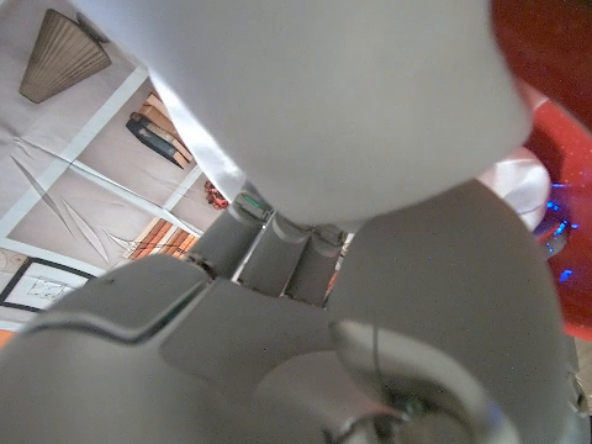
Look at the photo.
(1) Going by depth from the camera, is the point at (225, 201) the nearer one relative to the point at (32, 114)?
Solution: no
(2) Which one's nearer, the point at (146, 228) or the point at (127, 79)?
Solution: Depth-wise, of the point at (146, 228) and the point at (127, 79), the nearer is the point at (127, 79).
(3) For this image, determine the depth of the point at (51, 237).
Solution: The distance from the camera to the point at (51, 237) is 528 mm.
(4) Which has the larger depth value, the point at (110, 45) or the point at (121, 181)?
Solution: Measured from the camera, the farther of the point at (110, 45) and the point at (121, 181) is the point at (121, 181).
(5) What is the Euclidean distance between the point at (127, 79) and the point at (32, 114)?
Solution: The estimated distance from the point at (32, 114) to the point at (127, 79) is 132 mm.
